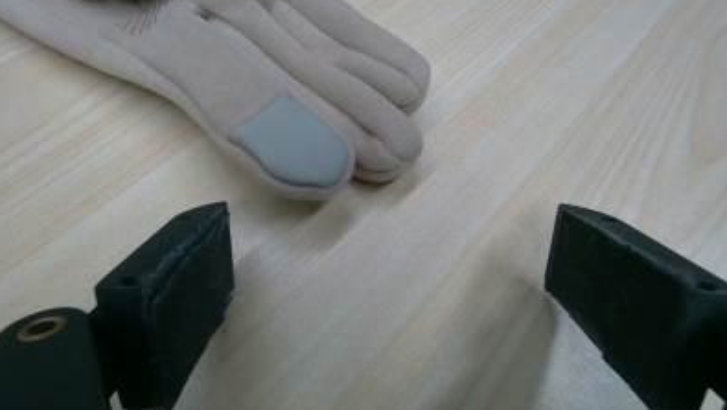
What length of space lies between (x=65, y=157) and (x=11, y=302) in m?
0.044

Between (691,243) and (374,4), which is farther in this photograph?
(374,4)

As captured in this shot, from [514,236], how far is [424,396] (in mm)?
50

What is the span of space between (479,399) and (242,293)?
0.211 ft

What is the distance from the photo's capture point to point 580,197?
0.122 metres

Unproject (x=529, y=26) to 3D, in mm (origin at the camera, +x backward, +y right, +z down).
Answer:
(-156, 65, -70)

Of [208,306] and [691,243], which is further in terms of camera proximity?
[691,243]

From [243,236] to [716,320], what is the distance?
10.1 cm

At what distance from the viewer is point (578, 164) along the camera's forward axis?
0.417 ft

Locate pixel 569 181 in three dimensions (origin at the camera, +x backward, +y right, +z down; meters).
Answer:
(-0.124, 0.064, -0.007)

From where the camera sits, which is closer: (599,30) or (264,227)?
(264,227)

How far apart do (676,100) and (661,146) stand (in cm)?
2.3

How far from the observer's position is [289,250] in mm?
110

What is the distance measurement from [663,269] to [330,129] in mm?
77

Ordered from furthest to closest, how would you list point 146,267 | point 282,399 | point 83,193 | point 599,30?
point 599,30 > point 83,193 > point 282,399 > point 146,267

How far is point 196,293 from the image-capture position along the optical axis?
2.83 inches

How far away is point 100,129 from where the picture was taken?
12.5 centimetres

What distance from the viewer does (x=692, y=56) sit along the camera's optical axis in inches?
5.97

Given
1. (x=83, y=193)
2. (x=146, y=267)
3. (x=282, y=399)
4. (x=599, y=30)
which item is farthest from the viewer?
(x=599, y=30)

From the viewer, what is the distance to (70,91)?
13.1 centimetres

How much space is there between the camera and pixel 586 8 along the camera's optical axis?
6.39 inches

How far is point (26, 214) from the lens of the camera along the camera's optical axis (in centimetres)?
11.1

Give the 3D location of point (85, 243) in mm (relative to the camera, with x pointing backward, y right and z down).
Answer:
(-108, -77, 11)
